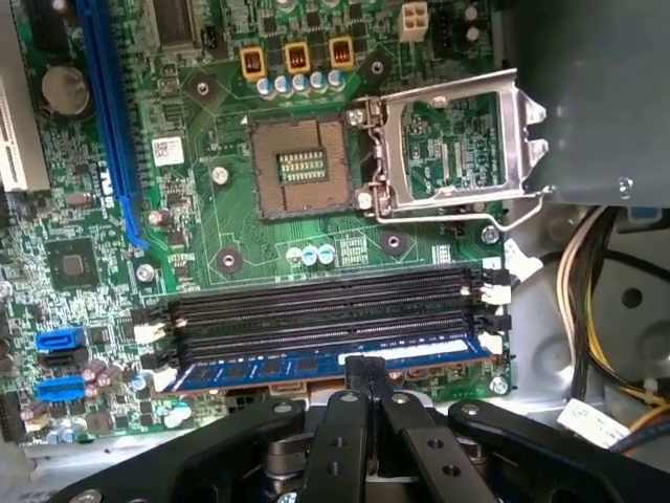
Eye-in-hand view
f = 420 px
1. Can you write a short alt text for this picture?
A black robotic gripper reaches toward a green computer motherboard inside an open metal case.
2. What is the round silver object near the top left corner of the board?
It is a coin-cell battery.
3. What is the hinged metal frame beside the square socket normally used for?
Holding a processor down in its socket.
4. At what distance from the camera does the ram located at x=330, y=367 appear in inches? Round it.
7 in.
